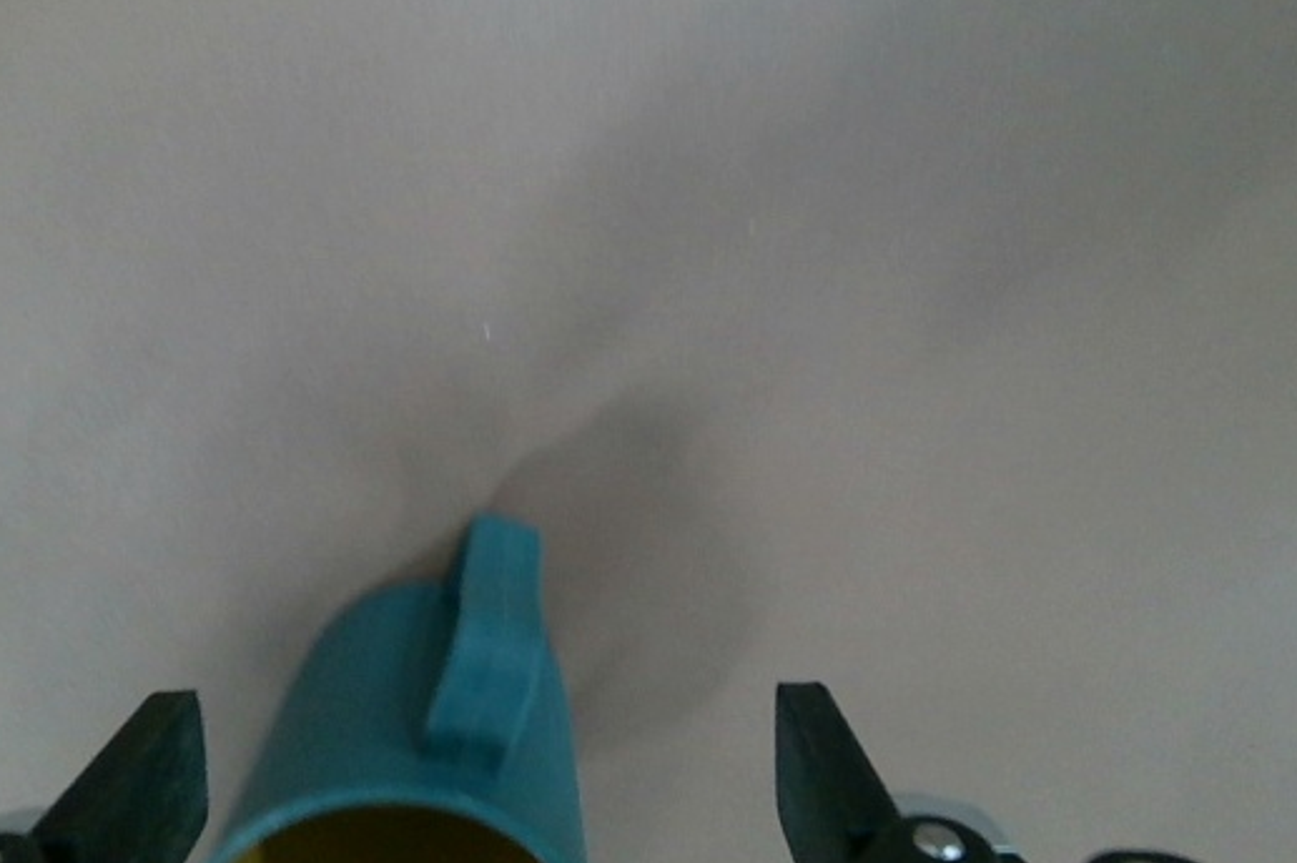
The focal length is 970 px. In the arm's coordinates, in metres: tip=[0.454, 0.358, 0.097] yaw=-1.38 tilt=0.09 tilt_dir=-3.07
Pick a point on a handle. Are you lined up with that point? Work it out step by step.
Handle: pixel (485, 691)
Going straight down, the gripper lands at: (496, 664)
Gap right in the image ≈ -0.002 m
Gap up in the image ≈ -0.005 m
Image right, in the arm's axes = (cos(yaw), sin(yaw)) = (cos(-1.38), sin(-1.38)) = (0.190, -0.982)
Image up, in the arm's axes = (-sin(yaw), cos(yaw)) = (0.982, 0.190)
Move = gap right × image right + gap up × image up = -0.002 × (0.190, -0.982) + (-0.005) × (0.982, 0.190) = (-0.005, 0.001) m
New position = tip + move = (0.454, 0.358) + (-0.005, 0.001) = (0.449, 0.359) m
Length of the move = √((-0.005)² + 0.001²) = 0.005 m
Lined up (within 0.02 m)? 0.005 < 0.02, so yes
